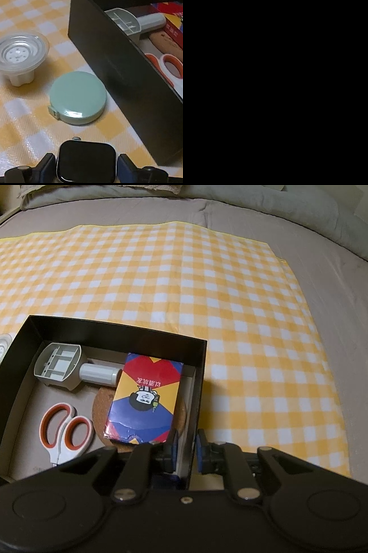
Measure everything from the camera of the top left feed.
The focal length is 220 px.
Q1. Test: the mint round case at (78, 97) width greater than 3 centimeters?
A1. yes

